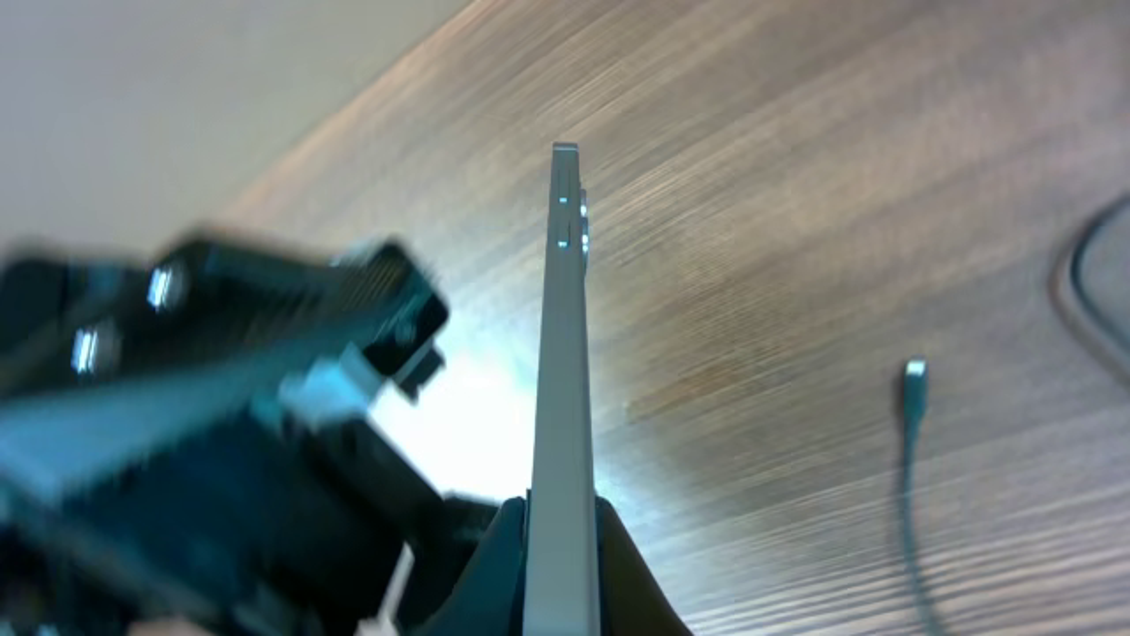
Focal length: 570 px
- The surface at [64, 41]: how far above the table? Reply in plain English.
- It's 19.7 cm up.
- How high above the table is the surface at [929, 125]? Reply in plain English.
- Its height is 0.0 cm.
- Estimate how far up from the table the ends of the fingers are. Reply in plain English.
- The drop is 28.6 cm.
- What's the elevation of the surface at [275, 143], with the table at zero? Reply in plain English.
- It's 1.8 cm up.
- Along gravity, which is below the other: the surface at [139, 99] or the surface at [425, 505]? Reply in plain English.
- The surface at [139, 99] is lower.
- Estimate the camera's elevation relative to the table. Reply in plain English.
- The camera is at 37.4 cm.
